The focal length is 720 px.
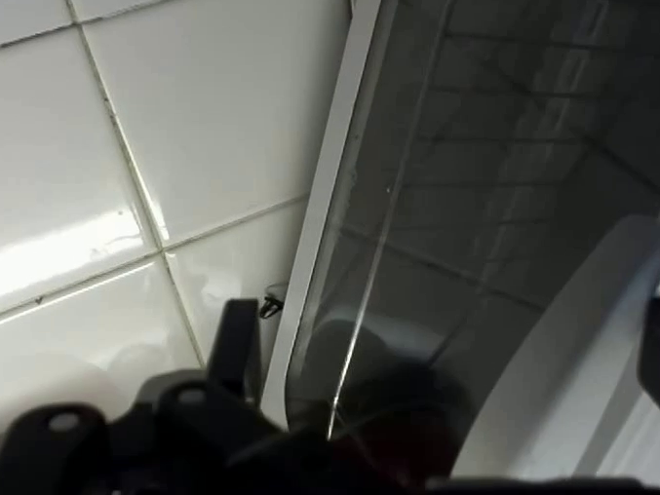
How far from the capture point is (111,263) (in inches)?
12.93

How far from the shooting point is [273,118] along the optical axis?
327 mm

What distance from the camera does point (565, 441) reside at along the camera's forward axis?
0.576ft

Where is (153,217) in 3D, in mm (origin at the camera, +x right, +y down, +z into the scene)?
(-81, -14, 325)

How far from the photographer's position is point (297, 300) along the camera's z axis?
1.131 feet

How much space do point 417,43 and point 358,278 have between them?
11.7 cm

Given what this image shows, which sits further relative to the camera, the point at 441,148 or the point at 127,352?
the point at 127,352

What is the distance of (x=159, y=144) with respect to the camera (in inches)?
12.05

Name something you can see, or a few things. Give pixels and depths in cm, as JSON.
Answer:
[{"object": "pale oven handle", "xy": [568, 347], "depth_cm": 16.5}]

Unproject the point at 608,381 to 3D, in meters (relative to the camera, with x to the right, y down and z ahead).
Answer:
(0.065, 0.031, 0.168)

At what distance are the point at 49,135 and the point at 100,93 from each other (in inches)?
1.06

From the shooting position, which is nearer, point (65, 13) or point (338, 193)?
point (65, 13)

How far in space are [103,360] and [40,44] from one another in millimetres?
163

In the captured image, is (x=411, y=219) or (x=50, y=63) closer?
(x=50, y=63)

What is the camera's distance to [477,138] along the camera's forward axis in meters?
0.32

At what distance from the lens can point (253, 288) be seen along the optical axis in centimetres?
37.6

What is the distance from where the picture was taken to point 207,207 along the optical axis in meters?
0.34

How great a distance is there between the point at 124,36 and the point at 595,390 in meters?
0.21
